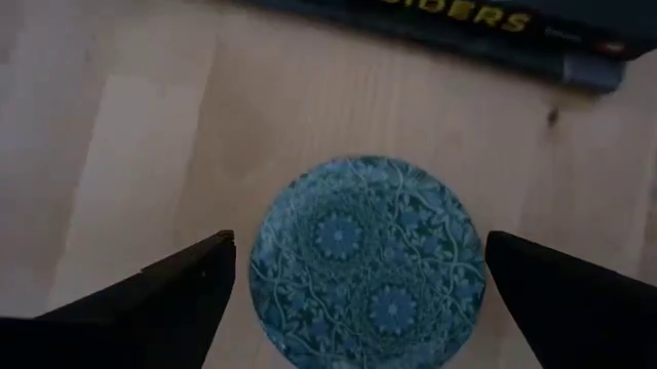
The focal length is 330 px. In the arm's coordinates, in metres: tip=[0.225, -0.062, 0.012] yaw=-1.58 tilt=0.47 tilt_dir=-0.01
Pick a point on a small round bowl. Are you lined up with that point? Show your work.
Small round bowl: at (365, 260)
Where the gripper would land: (361, 245)
Offset right in the picture ≈ -0.001 m
Offset up in the picture ≈ -0.004 m
Picture right, in the arm's axes = (cos(yaw), sin(yaw)) = (cos(-1.58), sin(-1.58)) = (-0.009, -1.000)
Picture up, in the arm's axes = (-sin(yaw), cos(yaw)) = (1.000, -0.009)
Move = offset right × picture right + offset up × picture up = -0.001 × (-0.009, -1.000) + (-0.004) × (1.000, -0.009) = (-0.004, 0.001) m
Goal = tip + move = (0.225, -0.062) + (-0.004, 0.001) = (0.221, -0.061) m
Length of the move = √((-0.004)² + 0.001²) = 0.004 m
Lined up (within 0.02 m)? 0.004 < 0.02, so yes
